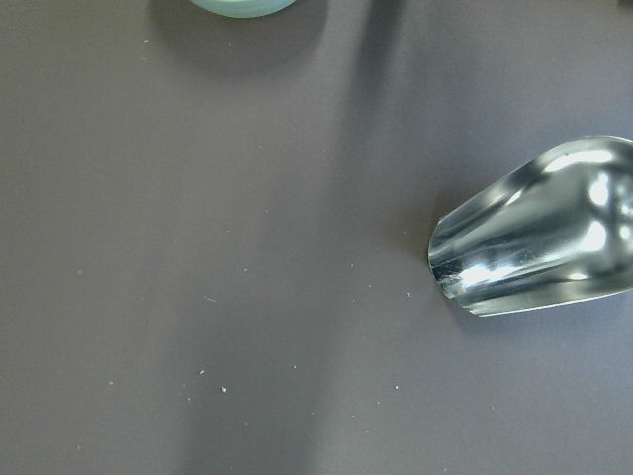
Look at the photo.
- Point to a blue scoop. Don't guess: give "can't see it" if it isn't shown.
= can't see it
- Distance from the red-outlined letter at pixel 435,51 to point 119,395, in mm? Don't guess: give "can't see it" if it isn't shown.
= can't see it
- Estimate depth: point 129,393. (Unit: mm)
= 321
- Find a metal scoop. Give the pixel, then the depth in mm. Don't guess: give "can't see it" if it isn't shown.
= 539,248, 298 mm
- Distance from point 98,267 to point 50,421, in mm?
= 112
